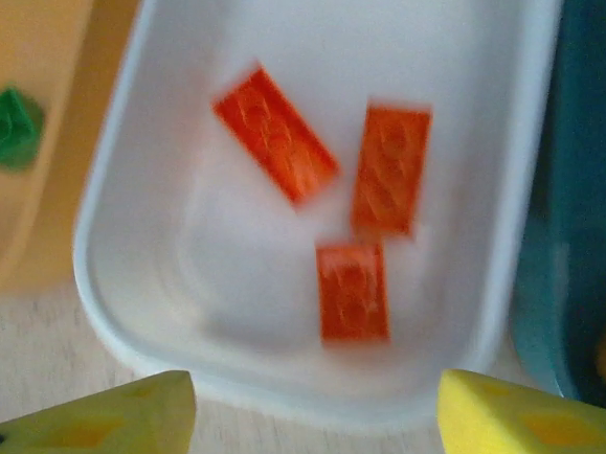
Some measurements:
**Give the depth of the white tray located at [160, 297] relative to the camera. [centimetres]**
That's 20.1 centimetres.

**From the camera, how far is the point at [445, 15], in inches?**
About 8.4 inches.

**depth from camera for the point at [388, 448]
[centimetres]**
Its depth is about 19.9 centimetres.

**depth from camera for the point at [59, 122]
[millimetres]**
I'd estimate 168 millimetres.

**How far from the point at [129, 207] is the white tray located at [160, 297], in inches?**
The distance is about 1.9 inches.

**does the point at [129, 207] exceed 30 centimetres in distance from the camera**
Nope.

